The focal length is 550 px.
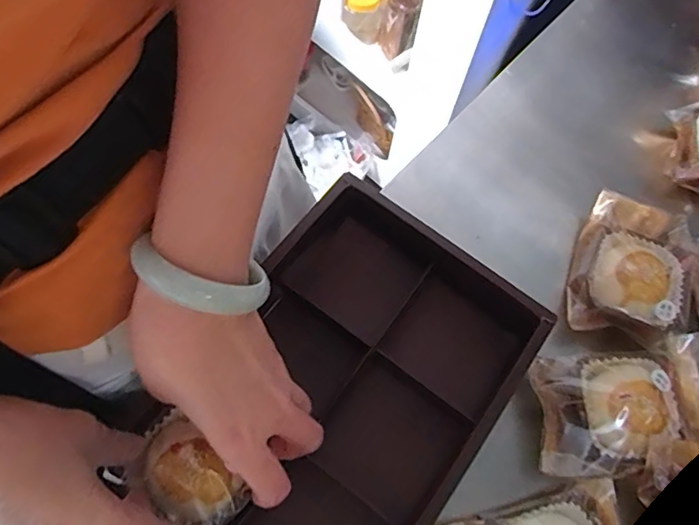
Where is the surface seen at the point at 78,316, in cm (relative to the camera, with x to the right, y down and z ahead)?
(-12.9, 2.6, 26.4)

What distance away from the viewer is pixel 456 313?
0.42 m

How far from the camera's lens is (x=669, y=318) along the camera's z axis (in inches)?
15.73

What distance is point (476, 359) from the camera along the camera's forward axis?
1.344ft

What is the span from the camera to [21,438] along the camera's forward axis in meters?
0.24

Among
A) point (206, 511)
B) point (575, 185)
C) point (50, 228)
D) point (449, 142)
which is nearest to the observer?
point (50, 228)

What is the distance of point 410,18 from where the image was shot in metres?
0.99

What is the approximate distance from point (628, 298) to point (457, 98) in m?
0.68

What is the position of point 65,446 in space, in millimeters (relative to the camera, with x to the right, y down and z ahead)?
(-130, 84, 254)

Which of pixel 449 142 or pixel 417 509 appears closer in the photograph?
pixel 417 509

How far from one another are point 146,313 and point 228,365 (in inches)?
1.75

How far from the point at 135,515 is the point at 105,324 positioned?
9.1 cm

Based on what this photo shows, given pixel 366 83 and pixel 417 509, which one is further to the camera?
pixel 366 83

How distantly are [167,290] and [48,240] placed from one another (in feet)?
0.18

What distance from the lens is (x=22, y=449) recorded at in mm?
239

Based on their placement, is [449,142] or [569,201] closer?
[569,201]

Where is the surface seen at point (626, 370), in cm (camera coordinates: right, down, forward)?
(19.2, 7.5, 38.0)

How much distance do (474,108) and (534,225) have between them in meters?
0.28

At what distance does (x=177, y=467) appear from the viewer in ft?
1.03

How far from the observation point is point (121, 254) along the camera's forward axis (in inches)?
10.20

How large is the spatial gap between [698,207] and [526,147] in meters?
0.66

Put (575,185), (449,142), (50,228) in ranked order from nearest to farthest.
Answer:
(50,228) → (575,185) → (449,142)

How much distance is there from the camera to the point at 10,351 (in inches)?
10.52
